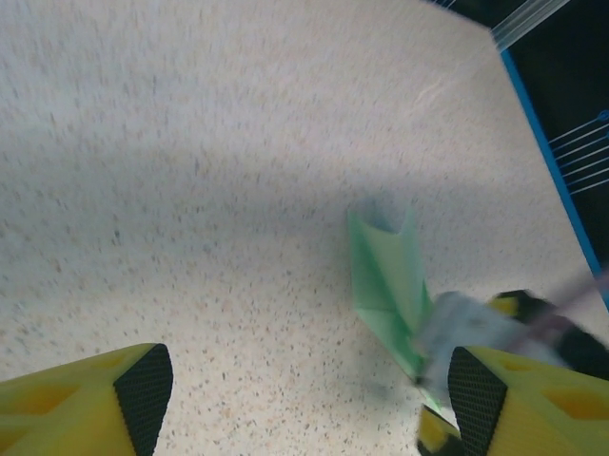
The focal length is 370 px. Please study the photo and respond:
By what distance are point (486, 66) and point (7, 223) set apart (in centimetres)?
75.5

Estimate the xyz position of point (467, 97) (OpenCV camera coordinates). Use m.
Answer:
(0.266, -0.212, 0.599)

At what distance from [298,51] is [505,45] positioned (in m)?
0.60

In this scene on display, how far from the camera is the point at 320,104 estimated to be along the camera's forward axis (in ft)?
1.34

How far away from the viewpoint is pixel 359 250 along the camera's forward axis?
367 millimetres

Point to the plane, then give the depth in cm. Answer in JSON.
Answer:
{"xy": [385, 275], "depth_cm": 37.2}

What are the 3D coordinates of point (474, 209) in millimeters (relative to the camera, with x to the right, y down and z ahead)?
(229, -24, 498)

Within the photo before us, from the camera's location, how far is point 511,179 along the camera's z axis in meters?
0.58

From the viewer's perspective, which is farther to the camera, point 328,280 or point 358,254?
point 358,254

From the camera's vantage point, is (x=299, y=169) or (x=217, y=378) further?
(x=299, y=169)

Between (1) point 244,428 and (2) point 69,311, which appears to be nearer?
(2) point 69,311

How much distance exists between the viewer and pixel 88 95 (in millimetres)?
279

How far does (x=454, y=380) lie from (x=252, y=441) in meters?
0.21

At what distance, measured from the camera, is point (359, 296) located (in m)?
0.35

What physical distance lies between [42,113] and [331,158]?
0.25 meters

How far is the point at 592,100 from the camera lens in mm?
674

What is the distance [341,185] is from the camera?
1.259 ft

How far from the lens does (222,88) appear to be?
1.137ft
